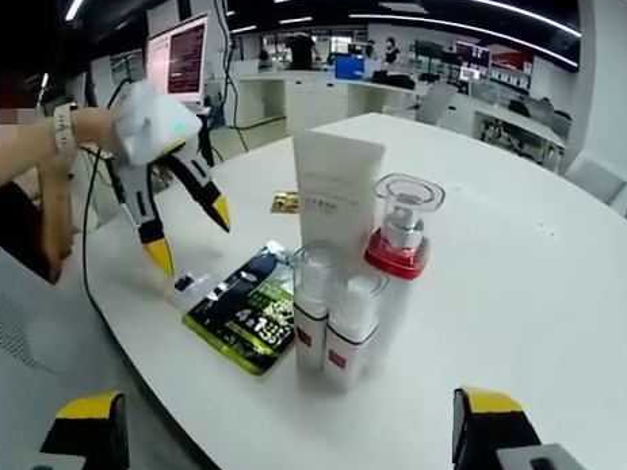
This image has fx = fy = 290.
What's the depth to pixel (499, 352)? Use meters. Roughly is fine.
Looks like 0.24 m.
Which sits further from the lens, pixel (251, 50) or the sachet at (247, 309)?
Looks like pixel (251, 50).
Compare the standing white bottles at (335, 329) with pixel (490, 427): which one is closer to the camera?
The nearer one is pixel (490, 427).
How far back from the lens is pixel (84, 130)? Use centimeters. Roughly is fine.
Roughly 22 cm from the viewpoint.
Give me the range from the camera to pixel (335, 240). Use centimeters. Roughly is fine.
The depth is 19 cm.
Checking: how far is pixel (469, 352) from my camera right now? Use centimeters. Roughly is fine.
I'd say 24 cm.
